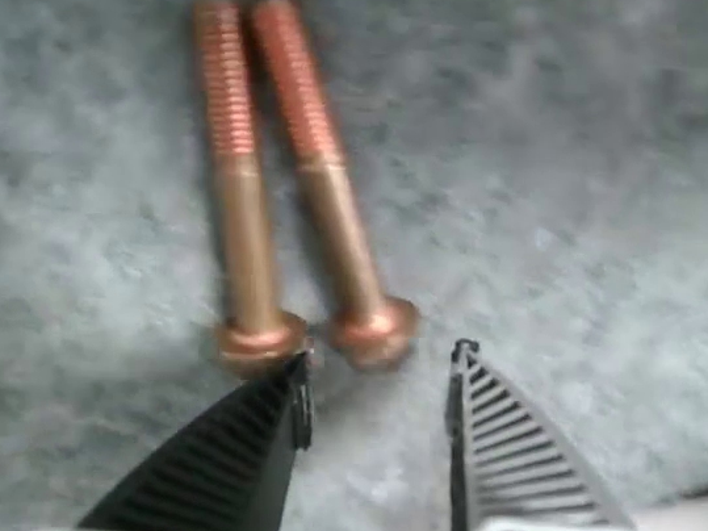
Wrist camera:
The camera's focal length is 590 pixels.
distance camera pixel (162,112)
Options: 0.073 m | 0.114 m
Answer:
0.114 m
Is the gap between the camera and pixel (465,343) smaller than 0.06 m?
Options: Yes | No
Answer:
No
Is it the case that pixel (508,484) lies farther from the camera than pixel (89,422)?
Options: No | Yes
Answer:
No
